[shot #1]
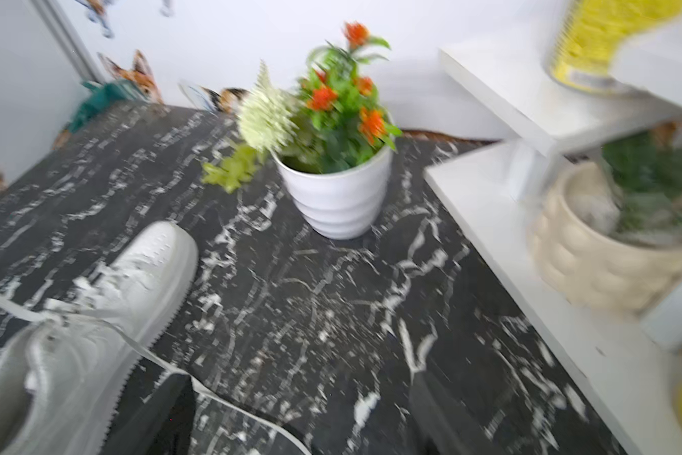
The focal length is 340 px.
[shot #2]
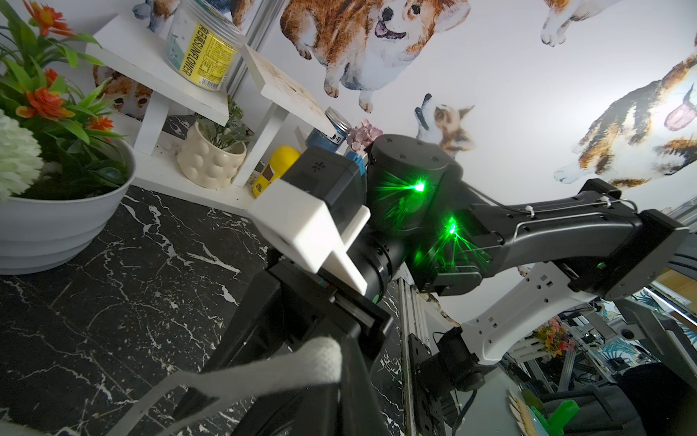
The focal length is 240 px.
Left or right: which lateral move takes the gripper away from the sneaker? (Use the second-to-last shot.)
Right
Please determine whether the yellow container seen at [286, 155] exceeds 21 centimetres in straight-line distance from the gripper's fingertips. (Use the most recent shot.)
Yes
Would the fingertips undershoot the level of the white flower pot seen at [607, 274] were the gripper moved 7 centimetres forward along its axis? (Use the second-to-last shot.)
Yes
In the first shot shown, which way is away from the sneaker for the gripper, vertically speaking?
Up
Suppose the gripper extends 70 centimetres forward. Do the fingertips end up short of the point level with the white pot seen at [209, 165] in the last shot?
No
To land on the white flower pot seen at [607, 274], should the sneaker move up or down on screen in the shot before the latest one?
Up
